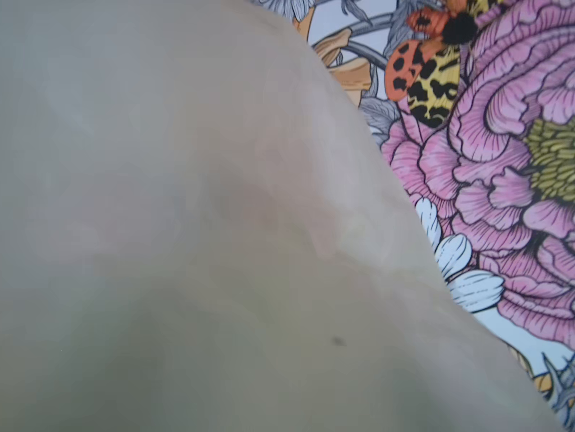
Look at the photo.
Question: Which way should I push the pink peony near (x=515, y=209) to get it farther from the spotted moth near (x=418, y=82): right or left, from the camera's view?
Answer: right

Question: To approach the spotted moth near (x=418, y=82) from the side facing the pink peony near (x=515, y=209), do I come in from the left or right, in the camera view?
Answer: right

